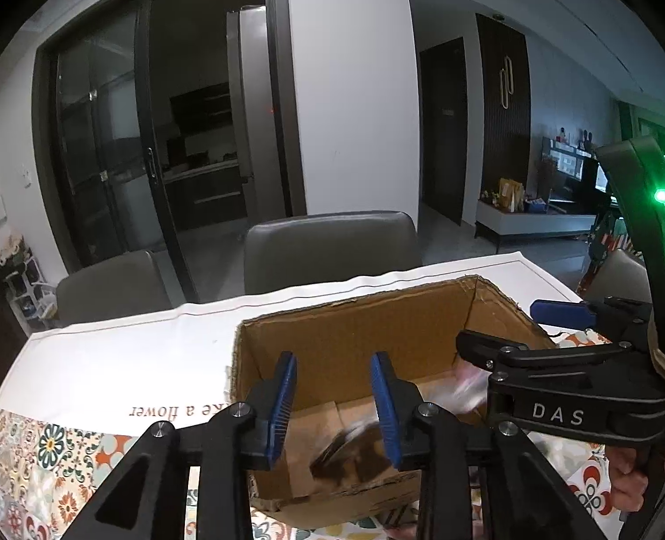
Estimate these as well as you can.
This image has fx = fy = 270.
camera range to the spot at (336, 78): 100 cm
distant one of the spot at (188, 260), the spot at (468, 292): The spot at (188, 260)
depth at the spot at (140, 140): 100 cm
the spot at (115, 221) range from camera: 116 cm
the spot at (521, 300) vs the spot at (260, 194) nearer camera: The spot at (521, 300)
